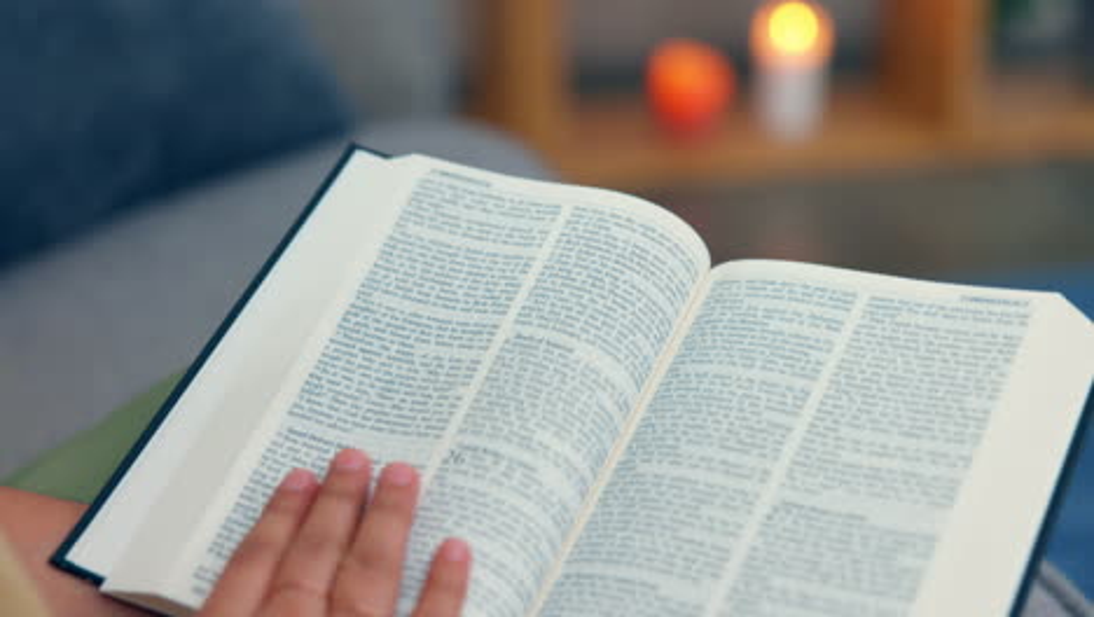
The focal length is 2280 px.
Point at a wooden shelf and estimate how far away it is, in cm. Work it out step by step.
Pixel: (735, 143)
Opposite edges: (548, 153), (926, 134)
Size in the image = √((926 − 548)² + (153 − 134)²) = 378 px
True size ≈ 35.9 cm
Distance from the camera = focal length × true size ÷ size in the image = 2280 × 35.9 ÷ 378 = 216.5 cm
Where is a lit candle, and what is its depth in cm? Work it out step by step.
Pixel: (688, 87)
Opposite edges: (683, 40), (693, 136)
Size in the image = √((693 − 683)² + (136 − 40)²) = 97 px
True size ≈ 9.0 cm
Distance from the camera = focal length × true size ÷ size in the image = 2280 × 9.0 ÷ 97 = 211.5 cm
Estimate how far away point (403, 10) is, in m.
1.746
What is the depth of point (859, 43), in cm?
231.2
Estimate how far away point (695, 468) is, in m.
1.217
